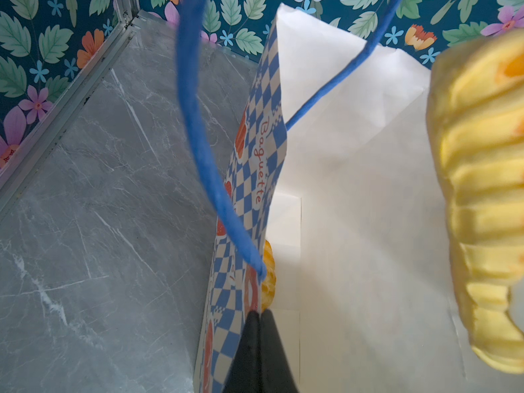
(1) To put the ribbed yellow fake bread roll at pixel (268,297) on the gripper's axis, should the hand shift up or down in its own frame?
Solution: Down
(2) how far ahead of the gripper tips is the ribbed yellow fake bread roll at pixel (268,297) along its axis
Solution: 180 millimeters
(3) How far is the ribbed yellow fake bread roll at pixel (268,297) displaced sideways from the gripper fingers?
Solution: Right by 13 millimeters
